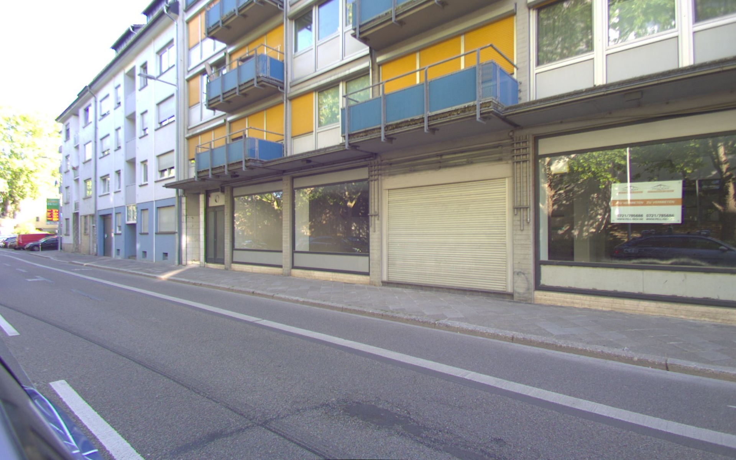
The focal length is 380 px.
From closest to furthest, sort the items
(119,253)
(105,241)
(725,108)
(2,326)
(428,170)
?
1. (725,108)
2. (2,326)
3. (428,170)
4. (119,253)
5. (105,241)

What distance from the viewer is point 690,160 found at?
8261 millimetres

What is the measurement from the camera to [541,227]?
772 centimetres

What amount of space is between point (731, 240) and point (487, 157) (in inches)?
586

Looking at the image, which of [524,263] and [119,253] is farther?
[119,253]

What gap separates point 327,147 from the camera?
1200cm

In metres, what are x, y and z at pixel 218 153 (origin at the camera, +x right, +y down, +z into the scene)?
(-5.11, -2.61, 13.56)

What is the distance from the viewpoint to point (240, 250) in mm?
16055

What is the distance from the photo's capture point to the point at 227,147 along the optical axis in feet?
43.0

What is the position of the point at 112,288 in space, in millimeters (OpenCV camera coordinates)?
(-7746, 1811, 11855)

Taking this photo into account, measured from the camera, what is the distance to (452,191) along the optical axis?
9.10 meters

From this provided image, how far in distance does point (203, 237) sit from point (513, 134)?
14.0 metres

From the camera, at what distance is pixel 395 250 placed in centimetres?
1021

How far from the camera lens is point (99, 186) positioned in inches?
1122

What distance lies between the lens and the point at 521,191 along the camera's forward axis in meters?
7.91

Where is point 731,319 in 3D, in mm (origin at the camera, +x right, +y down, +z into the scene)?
(5685, 1361, 5895)

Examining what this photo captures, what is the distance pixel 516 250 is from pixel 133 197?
76.8 ft

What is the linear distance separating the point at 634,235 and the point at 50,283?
2436 cm

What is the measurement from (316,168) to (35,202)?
90953mm

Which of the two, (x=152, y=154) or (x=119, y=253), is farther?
(x=119, y=253)

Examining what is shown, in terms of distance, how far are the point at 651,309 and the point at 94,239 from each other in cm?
3563

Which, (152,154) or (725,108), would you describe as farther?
(152,154)

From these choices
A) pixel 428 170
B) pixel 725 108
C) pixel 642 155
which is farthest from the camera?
pixel 428 170
